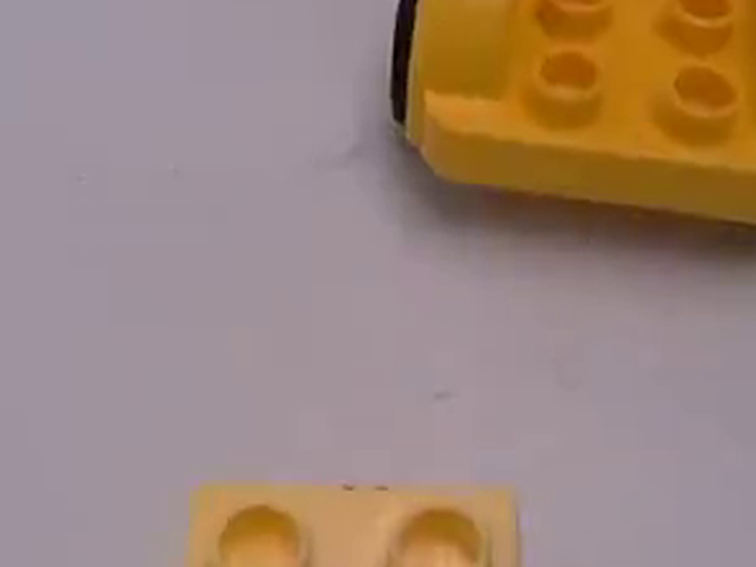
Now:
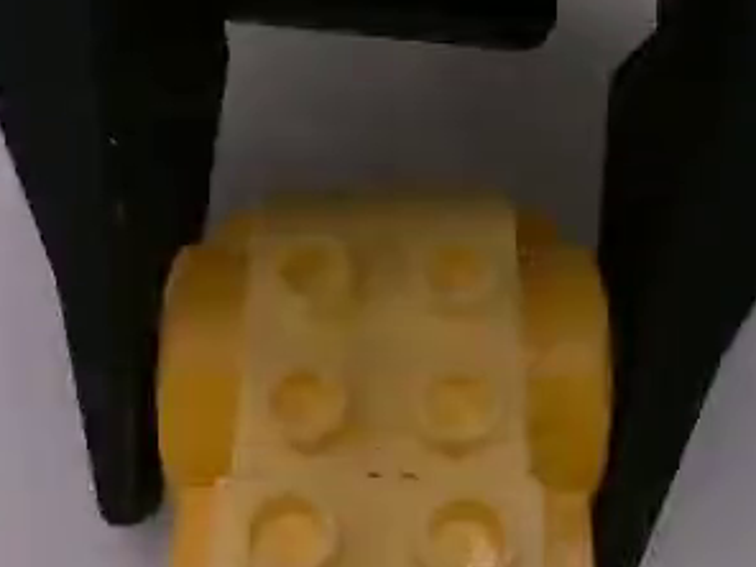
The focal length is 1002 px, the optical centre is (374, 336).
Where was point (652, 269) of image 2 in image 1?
moved
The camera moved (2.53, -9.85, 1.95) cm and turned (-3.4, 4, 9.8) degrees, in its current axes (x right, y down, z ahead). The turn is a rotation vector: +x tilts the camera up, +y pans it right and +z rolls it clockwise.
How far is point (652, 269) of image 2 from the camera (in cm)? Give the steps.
Match in image 1: it moved, so can't triangulate
Depth by eye ≈ 11.2 cm
